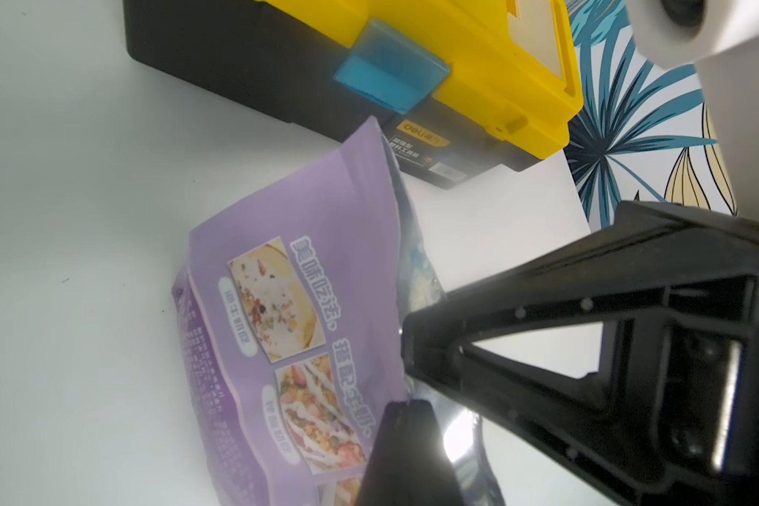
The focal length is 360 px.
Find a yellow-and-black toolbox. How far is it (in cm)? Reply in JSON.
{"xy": [337, 2], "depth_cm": 20.9}
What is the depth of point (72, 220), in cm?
23.1
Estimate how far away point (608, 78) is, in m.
0.638
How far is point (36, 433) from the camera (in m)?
0.196
